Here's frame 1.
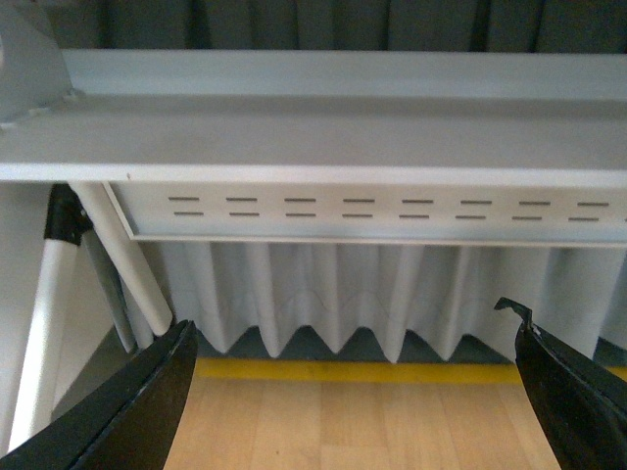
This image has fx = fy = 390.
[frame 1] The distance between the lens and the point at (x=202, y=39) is 54.2 centimetres.
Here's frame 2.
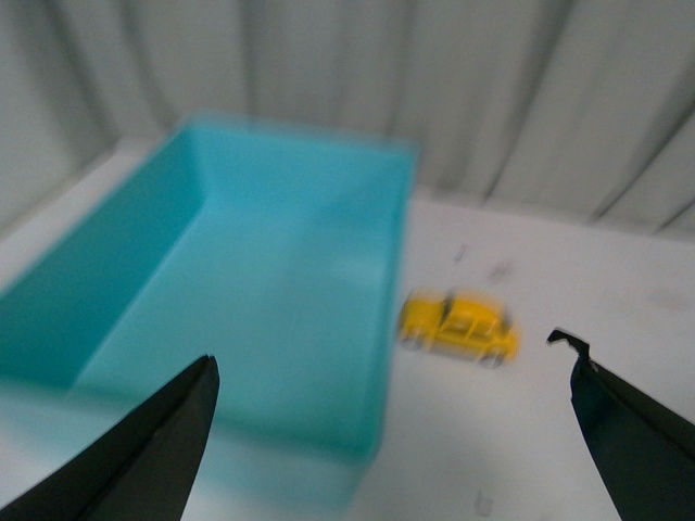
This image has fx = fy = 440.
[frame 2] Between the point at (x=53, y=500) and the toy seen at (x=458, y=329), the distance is 33.1 centimetres.
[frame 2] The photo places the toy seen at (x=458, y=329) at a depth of 36.2 centimetres.
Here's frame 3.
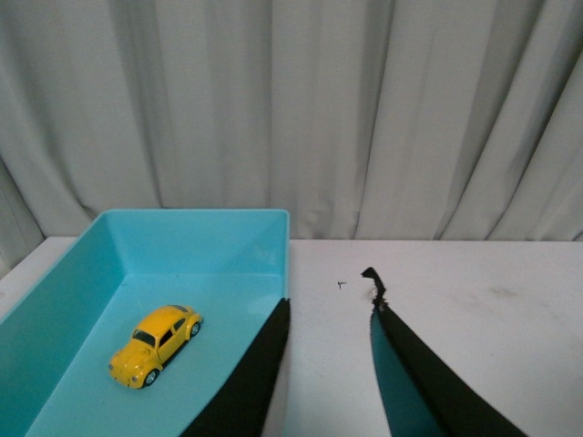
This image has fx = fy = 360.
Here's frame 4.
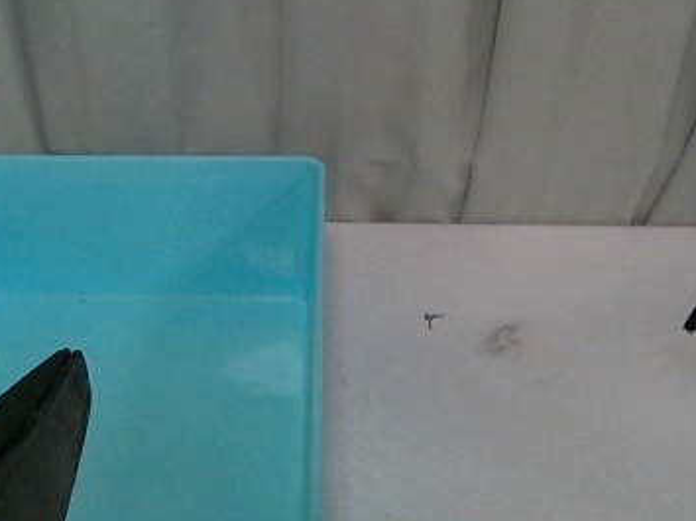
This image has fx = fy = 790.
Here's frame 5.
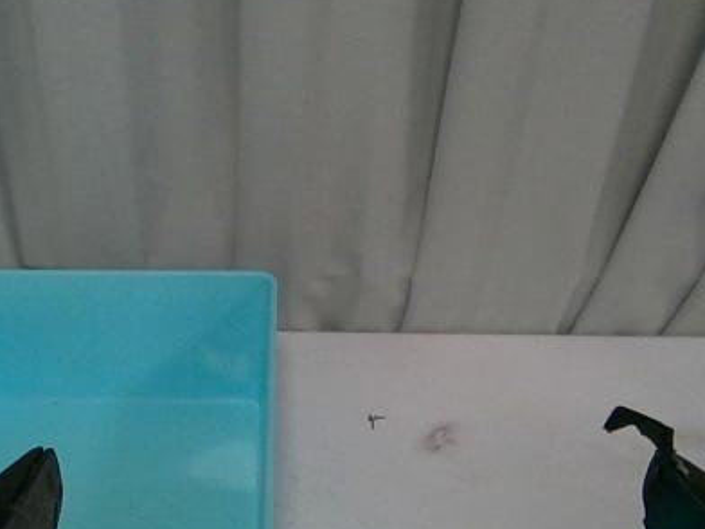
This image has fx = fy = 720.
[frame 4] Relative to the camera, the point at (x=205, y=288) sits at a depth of 51.5 centimetres.
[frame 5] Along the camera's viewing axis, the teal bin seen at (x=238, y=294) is 47.0 centimetres out.
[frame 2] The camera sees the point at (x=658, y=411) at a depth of 7.9 centimetres.
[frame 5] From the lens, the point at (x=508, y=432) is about 50.7 centimetres away.
